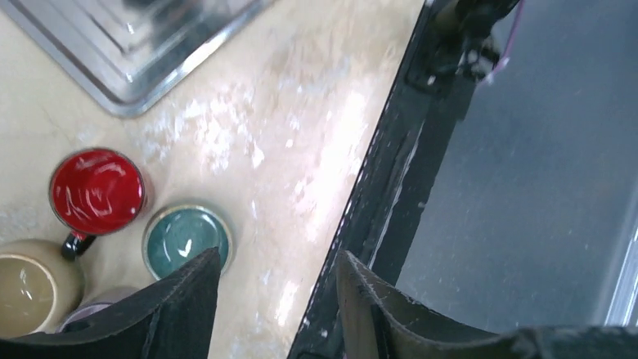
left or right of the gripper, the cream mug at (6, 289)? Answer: left
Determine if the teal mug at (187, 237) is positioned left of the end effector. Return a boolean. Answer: True
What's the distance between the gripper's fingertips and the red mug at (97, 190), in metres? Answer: 0.349
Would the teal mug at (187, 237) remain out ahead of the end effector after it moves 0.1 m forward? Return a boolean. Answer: True
